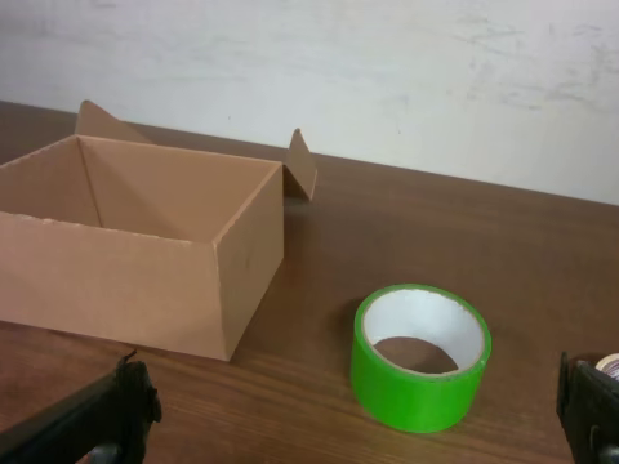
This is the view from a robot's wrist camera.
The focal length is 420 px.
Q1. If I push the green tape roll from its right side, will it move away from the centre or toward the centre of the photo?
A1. toward the centre

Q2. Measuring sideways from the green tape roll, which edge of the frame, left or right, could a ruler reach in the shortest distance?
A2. right

